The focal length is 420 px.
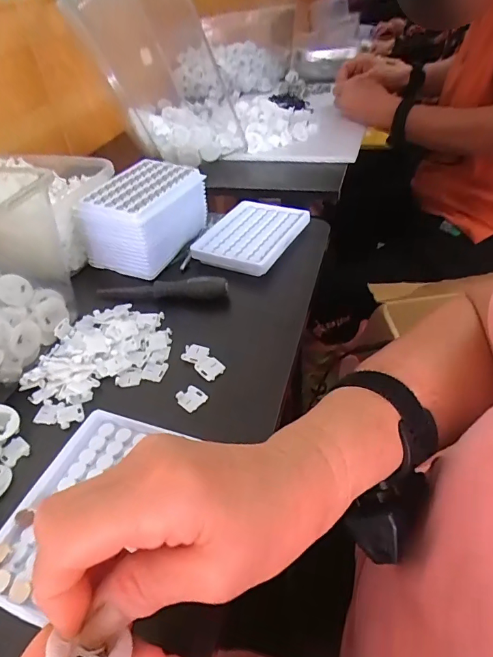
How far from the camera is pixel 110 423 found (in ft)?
1.06

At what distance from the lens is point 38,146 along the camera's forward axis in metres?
0.76

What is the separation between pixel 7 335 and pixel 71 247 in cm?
15.3

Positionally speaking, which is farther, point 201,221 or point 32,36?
point 32,36

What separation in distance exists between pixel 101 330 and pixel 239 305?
0.15 metres

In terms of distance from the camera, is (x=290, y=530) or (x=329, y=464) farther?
(x=329, y=464)

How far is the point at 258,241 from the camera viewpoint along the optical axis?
0.49 metres

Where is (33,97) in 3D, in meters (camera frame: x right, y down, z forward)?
(-0.361, -0.392, 0.711)

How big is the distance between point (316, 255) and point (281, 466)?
1.214 feet

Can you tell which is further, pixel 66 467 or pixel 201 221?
pixel 201 221

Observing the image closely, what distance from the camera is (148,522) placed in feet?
0.51

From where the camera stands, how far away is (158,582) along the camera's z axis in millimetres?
166

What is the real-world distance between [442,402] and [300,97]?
880 mm

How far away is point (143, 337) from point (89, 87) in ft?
2.03

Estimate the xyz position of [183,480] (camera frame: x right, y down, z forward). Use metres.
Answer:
(-0.024, 0.058, 0.160)

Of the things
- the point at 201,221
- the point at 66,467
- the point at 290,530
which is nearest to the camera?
the point at 290,530

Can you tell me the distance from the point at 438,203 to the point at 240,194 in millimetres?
393

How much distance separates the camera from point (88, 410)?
34.8 cm

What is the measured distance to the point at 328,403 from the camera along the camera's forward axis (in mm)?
256

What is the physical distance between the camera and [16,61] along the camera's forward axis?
0.66 meters

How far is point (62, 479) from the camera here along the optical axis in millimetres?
290

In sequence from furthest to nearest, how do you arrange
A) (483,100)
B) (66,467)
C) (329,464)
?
1. (483,100)
2. (66,467)
3. (329,464)

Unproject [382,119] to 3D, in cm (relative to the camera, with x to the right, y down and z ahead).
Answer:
(26.6, -40.8, 81.7)
